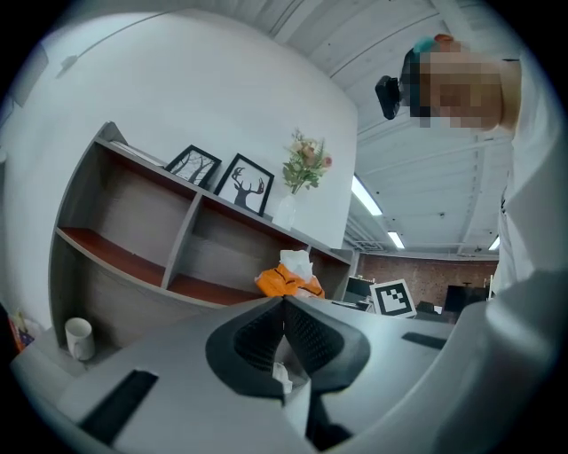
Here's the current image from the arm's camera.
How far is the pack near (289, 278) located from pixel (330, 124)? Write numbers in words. Ninety-three centimetres.
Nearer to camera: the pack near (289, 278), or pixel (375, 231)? The pack near (289, 278).
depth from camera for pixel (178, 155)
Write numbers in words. Twenty-eight centimetres.
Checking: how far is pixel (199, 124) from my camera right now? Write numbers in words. Thirty-four centimetres.
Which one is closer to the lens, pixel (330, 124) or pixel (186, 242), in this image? Pixel (186, 242).
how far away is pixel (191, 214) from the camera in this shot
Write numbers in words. Twenty-three centimetres.
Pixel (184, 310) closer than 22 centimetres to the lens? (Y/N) N.
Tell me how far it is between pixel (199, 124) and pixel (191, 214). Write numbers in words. Thirty-five centimetres.
